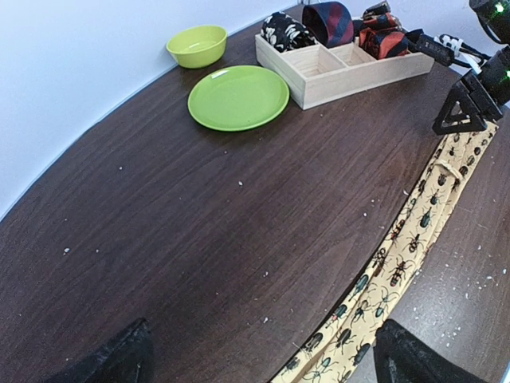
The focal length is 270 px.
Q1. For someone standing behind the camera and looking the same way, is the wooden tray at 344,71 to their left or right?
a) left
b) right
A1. b

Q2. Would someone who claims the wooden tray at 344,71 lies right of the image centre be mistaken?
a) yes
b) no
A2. b

